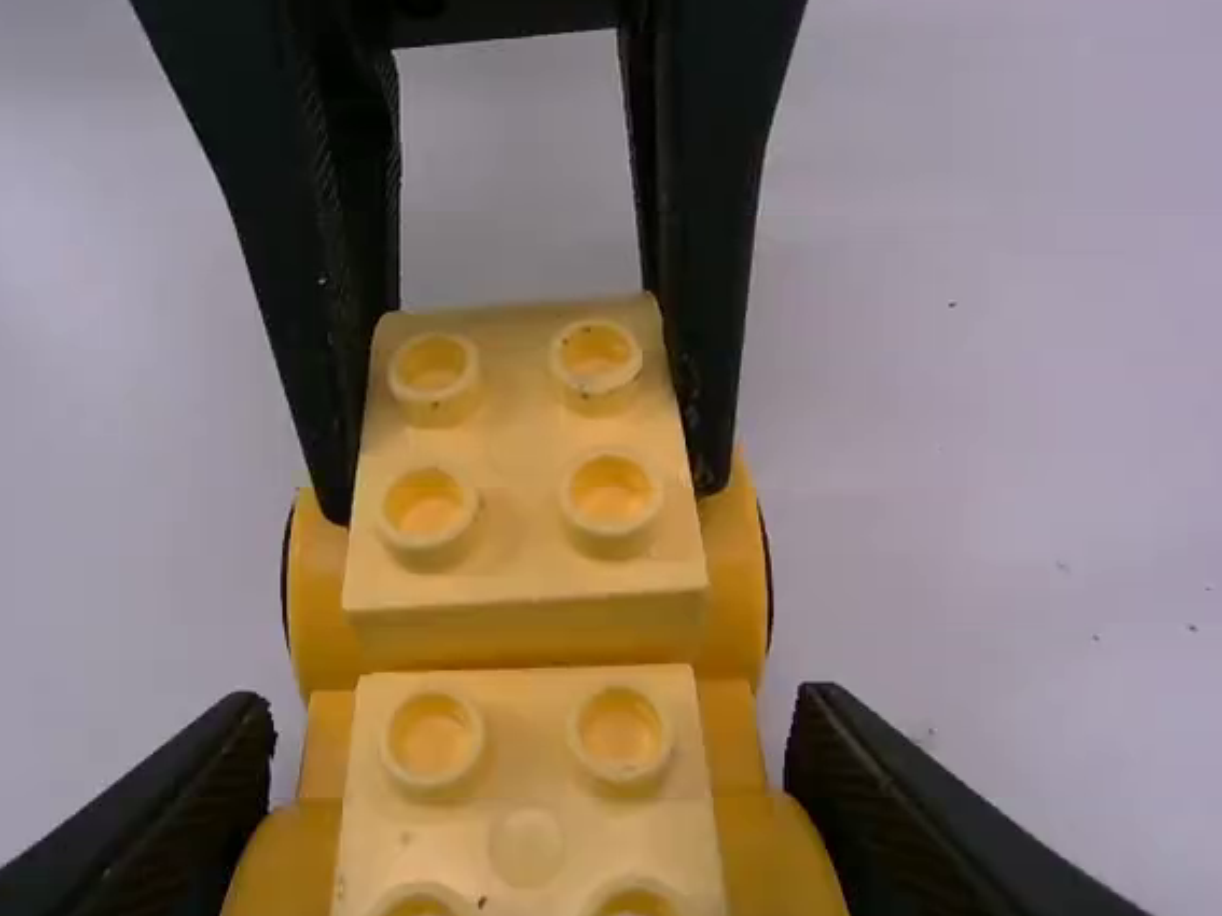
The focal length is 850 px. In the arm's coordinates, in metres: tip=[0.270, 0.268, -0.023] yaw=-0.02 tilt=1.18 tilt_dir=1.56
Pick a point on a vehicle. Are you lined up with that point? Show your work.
Vehicle: pixel (526, 781)
Spot straight below the gripper: (540, 738)
Error right in the picture ≈ -0.001 m
Error up in the picture ≈ -0.013 m
Picture right, in the arm's axes = (cos(yaw), sin(yaw)) = (cos(-0.02), sin(-0.02)) = (1.000, -0.020)
Picture up, in the arm's axes = (-sin(yaw), cos(yaw)) = (0.020, 1.000)
Move = error right × picture right + error up × picture up = -0.001 × (1.000, -0.020) + (-0.013) × (0.020, 1.000) = (-0.001, -0.013) m
New position = tip + move = (0.270, 0.268) + (-0.001, -0.013) = (0.269, 0.255) m
Distance to move = √((-0.001)² + (-0.013)²) = 0.013 m
Lined up (within 0.02 m)? 0.013 < 0.02, so yes
